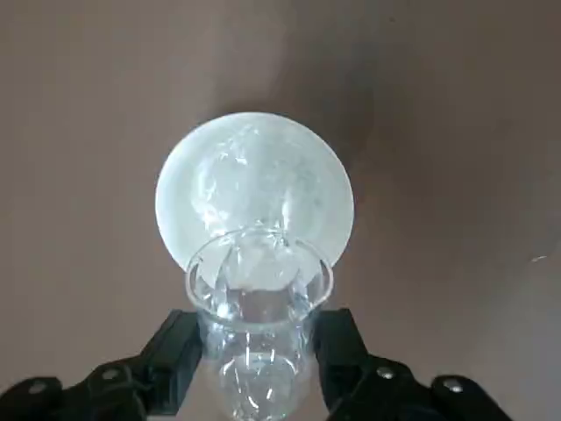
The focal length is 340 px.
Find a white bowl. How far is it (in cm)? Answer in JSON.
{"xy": [248, 168], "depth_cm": 22.9}
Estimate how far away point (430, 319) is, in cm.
28.1
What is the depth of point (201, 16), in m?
0.208
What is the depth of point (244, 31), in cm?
21.0
